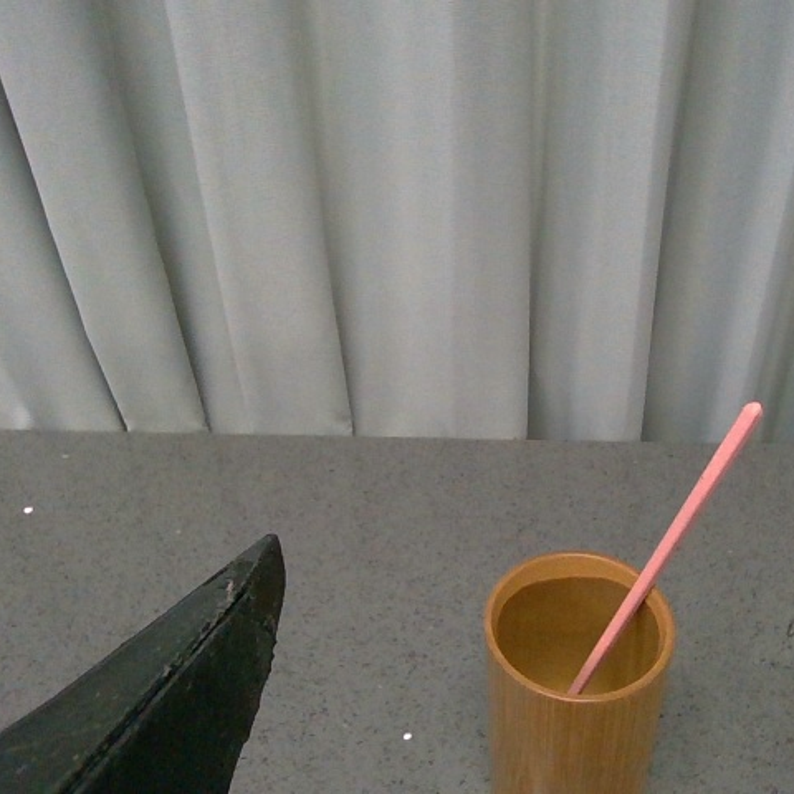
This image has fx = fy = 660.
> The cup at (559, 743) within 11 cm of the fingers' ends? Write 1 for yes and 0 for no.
0
